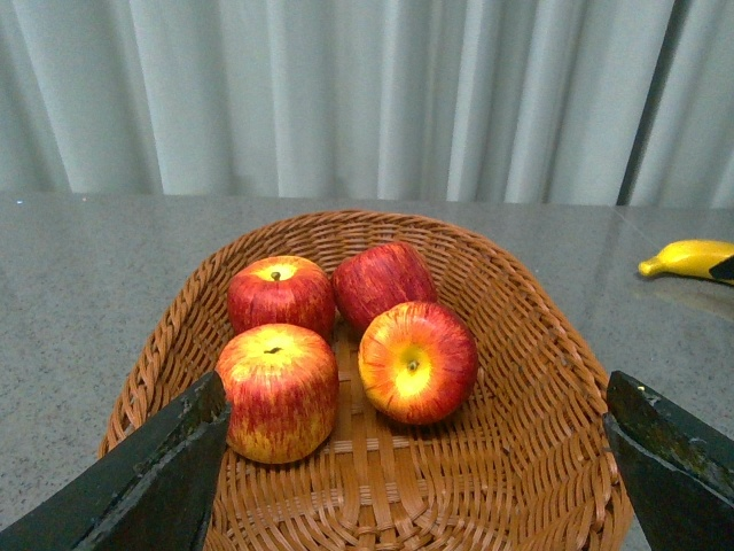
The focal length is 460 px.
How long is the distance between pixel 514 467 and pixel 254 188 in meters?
0.56

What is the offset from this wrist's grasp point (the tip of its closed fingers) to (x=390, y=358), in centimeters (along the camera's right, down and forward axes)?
(0.4, 1.9, 14.4)

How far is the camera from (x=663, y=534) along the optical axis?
82 mm

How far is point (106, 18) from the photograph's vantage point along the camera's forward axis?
567 mm

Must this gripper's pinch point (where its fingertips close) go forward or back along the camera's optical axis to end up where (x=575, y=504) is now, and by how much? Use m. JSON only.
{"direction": "forward", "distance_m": 0.085}

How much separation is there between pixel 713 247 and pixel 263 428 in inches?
18.40

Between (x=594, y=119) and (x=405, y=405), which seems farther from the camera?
(x=594, y=119)

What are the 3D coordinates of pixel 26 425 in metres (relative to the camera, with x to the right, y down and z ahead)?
(-0.212, 0.089, 0.283)

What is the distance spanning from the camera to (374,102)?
1.987 ft

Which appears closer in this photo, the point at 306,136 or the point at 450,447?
the point at 450,447

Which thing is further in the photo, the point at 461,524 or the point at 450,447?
the point at 450,447

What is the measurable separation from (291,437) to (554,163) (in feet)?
1.88

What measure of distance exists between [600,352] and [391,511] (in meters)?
0.22

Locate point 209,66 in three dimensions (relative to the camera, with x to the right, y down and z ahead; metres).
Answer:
(-0.202, -0.278, 0.585)

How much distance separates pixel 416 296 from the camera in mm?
294

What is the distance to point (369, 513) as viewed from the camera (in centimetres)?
22.5

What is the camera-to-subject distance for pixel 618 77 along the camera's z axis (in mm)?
574

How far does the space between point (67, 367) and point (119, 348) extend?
0.04 m

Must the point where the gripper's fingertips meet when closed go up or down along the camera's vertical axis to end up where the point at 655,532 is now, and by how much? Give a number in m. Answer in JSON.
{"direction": "down", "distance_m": 0.025}

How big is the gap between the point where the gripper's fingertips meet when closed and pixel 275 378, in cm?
13.4

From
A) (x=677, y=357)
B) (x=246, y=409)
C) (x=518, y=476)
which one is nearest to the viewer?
(x=246, y=409)

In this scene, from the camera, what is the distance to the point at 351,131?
25.04 inches

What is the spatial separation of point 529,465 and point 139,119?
64.8 cm

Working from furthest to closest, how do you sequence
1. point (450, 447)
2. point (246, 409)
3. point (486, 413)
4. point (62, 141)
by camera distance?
point (62, 141) → point (486, 413) → point (450, 447) → point (246, 409)

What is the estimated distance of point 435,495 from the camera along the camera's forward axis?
0.23 m

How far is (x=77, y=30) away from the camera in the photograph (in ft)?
1.82

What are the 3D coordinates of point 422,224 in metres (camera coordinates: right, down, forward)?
(0.049, -0.051, 0.400)
